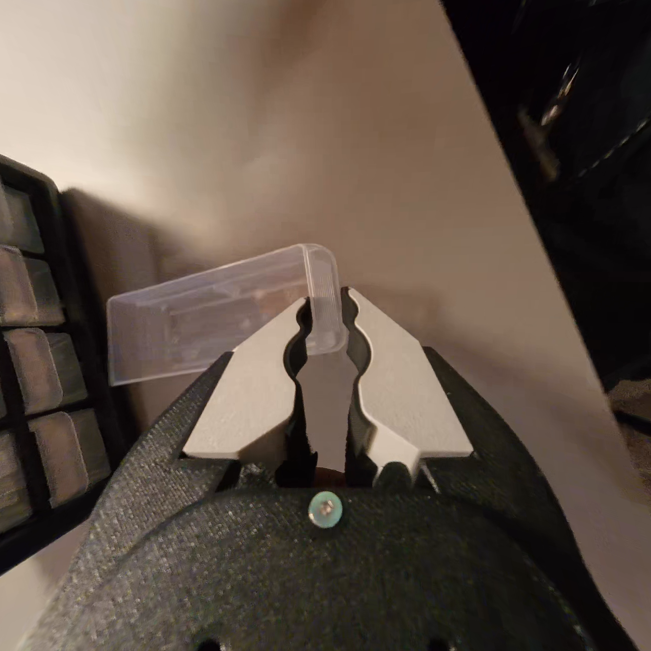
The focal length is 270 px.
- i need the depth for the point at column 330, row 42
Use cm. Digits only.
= 19.4
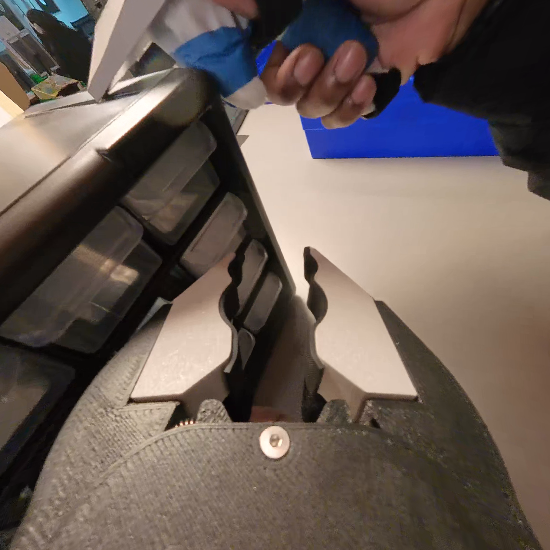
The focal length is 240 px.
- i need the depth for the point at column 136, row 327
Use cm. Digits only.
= 12.0
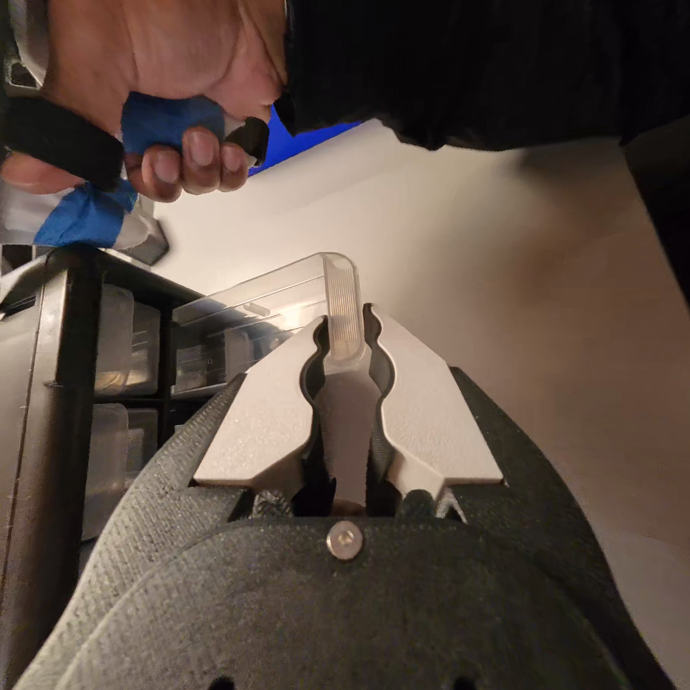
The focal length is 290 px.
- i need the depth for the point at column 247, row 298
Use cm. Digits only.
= 19.8
